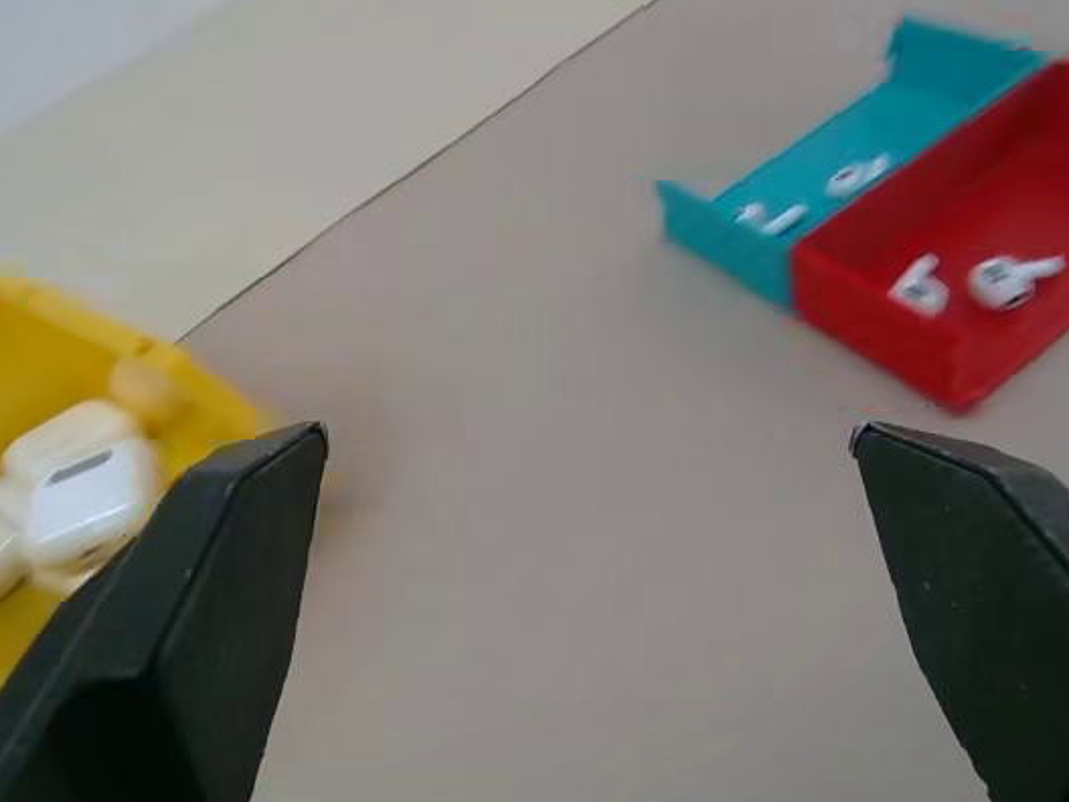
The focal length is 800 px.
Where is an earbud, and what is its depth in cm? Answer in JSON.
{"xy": [916, 290], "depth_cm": 27.8}
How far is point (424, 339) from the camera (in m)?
0.346
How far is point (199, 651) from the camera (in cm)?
6.4
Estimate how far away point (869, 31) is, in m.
0.404
